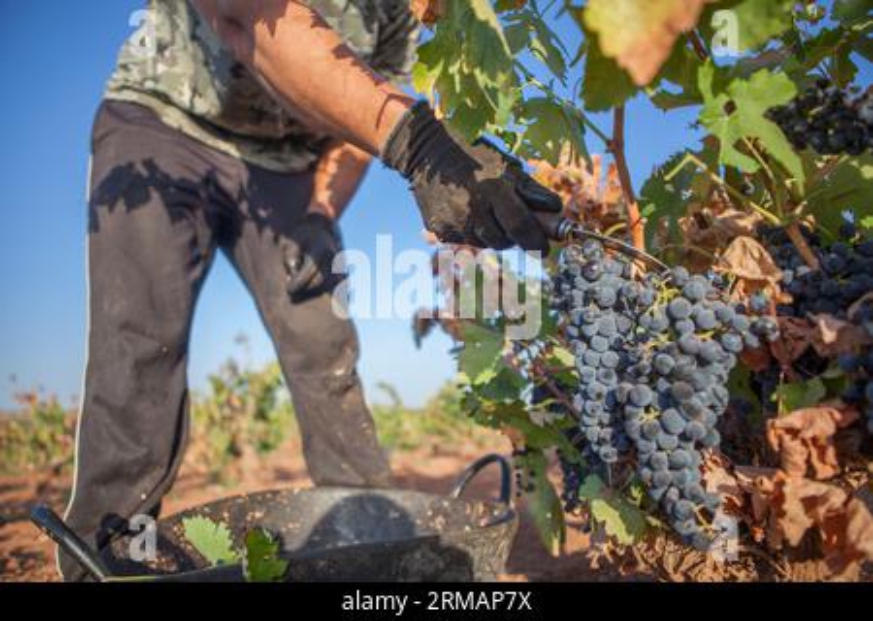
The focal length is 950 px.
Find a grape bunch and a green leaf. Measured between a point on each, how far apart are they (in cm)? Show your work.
Grape bunch: pixel (648, 373), depth ~ 88.2 cm
Green leaf: pixel (747, 117), depth ~ 80.9 cm
Offset across the image ~ 23.3 cm
Depth offset = 88.2 - 80.9 = 7.3 cm
Total distance = sqrt(offset across the image**2 + depth offset**2) = sqrt(23.3**2 + 7.3**2) = 24.4 cm
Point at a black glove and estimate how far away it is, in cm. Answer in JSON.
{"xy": [468, 185], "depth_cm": 100.1}
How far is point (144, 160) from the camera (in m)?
1.475
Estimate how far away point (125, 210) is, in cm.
142.7
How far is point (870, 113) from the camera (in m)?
0.957
